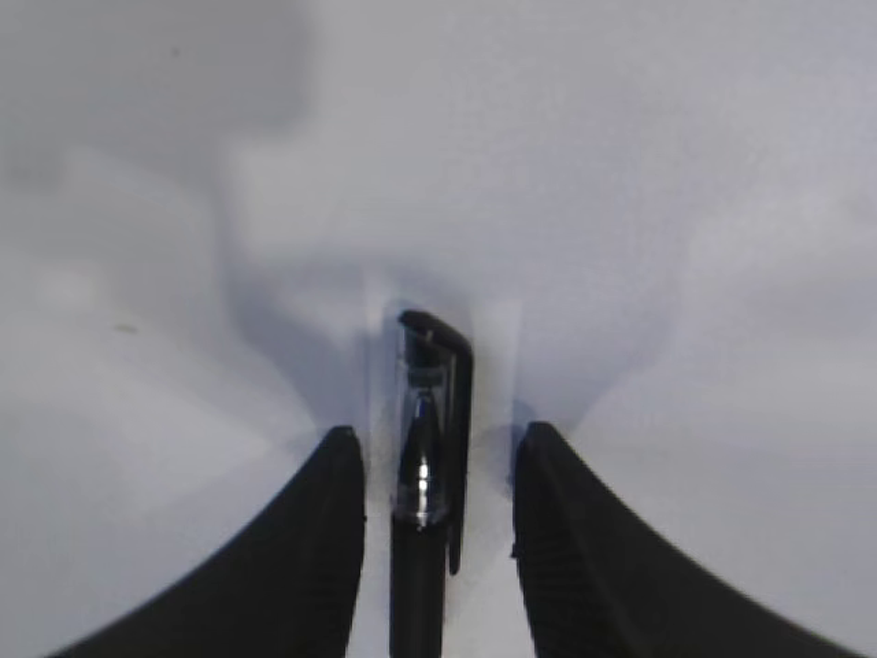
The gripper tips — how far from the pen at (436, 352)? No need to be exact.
0.02 metres

